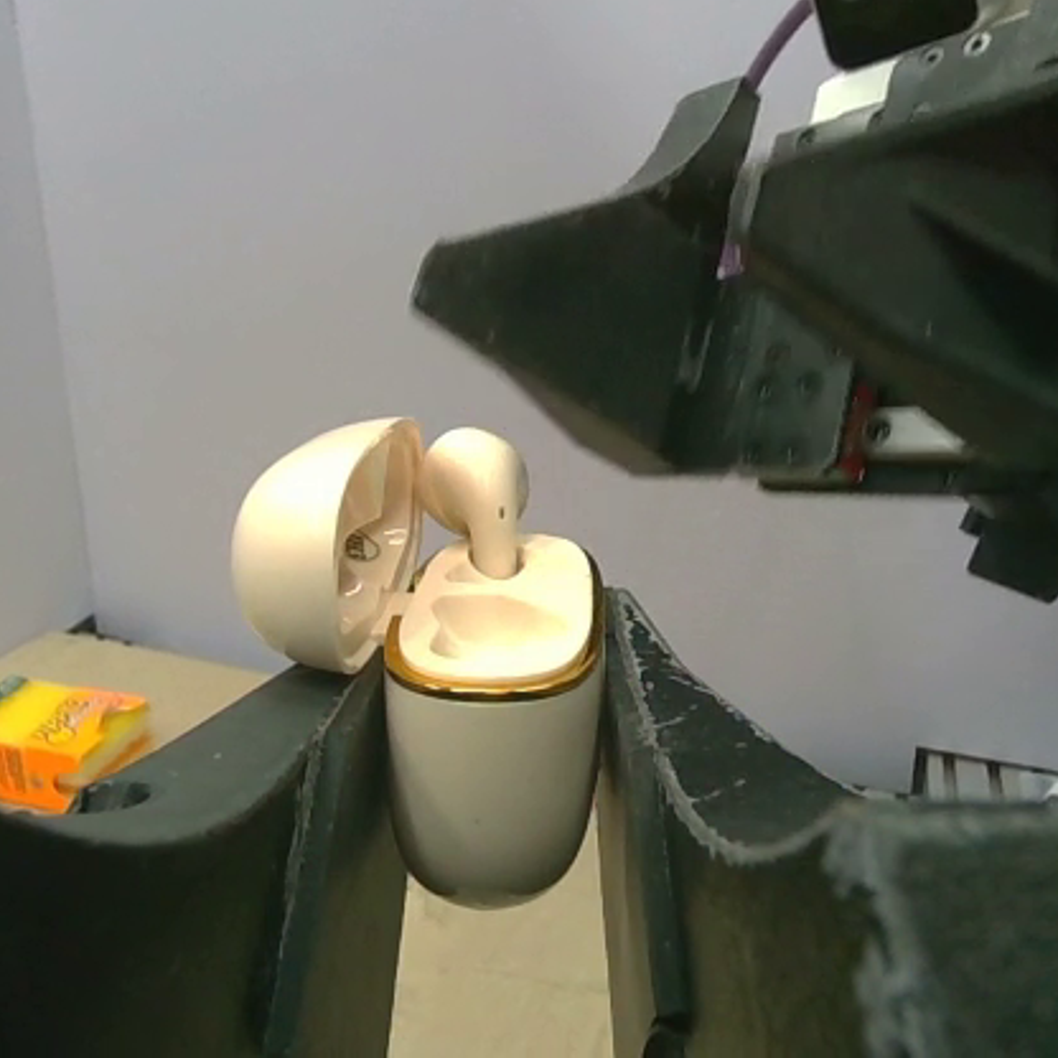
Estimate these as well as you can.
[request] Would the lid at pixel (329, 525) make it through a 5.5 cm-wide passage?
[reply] yes
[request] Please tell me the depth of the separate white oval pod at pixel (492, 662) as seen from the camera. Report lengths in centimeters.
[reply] 10.9
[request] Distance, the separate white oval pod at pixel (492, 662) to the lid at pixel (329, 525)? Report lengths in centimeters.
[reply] 2.3
